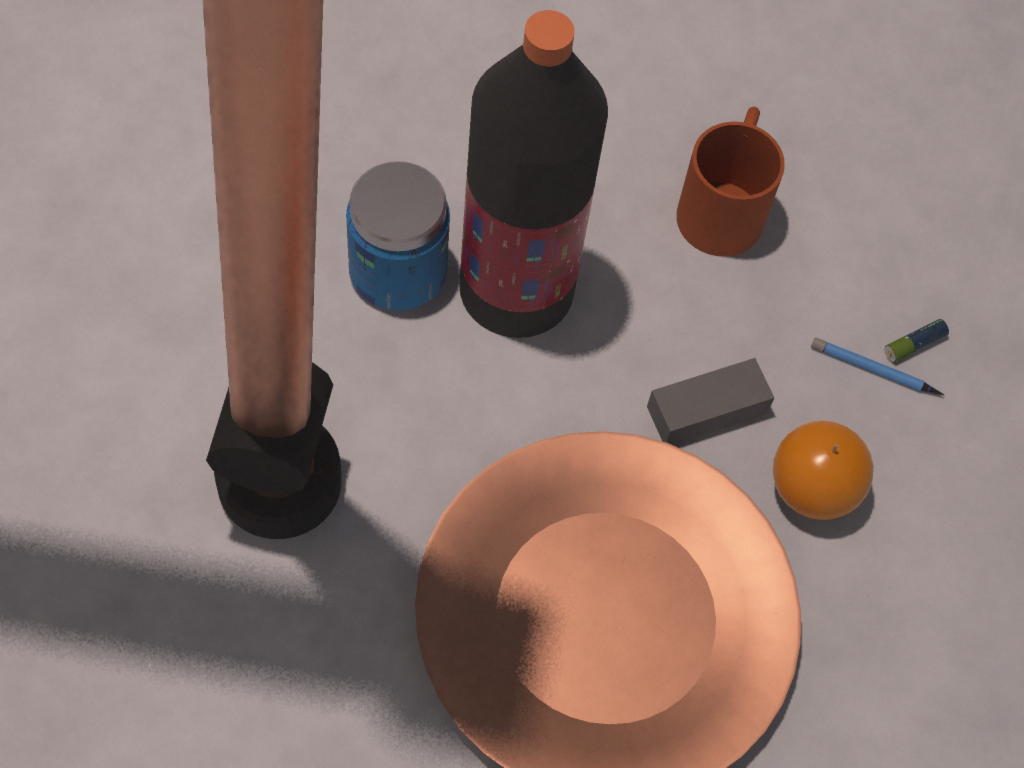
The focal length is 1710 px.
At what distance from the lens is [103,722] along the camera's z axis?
1135 millimetres

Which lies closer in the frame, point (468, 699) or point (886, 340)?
point (468, 699)

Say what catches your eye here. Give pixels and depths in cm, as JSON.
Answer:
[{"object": "jar", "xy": [398, 235], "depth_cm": 120.0}, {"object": "battery", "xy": [916, 340], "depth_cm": 128.7}]

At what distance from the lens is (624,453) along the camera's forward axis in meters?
1.226

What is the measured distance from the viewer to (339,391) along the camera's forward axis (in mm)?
1254

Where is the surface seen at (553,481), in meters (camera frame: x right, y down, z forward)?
(0.030, 0.070, 1.219)

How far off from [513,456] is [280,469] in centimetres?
19.0

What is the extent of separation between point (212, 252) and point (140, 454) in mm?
173

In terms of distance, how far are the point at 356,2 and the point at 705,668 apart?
24.52 inches

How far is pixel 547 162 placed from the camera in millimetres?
1074

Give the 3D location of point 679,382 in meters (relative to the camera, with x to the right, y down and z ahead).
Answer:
(0.122, -0.001, 1.243)

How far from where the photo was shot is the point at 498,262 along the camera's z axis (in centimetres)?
119.2

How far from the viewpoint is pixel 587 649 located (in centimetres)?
117.3

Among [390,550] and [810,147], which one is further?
[810,147]

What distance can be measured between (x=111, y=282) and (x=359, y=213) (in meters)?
0.213

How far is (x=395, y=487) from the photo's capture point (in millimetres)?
1223

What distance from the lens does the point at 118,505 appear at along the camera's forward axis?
3.949ft
